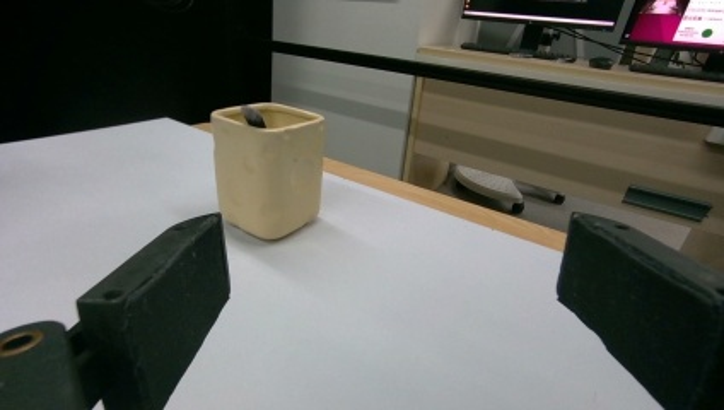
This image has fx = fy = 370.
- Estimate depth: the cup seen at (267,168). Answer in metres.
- 0.306 metres
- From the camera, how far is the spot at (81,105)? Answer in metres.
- 1.219 metres
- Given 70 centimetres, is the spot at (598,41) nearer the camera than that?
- No
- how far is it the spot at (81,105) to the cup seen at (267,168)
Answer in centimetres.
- 128.3 centimetres
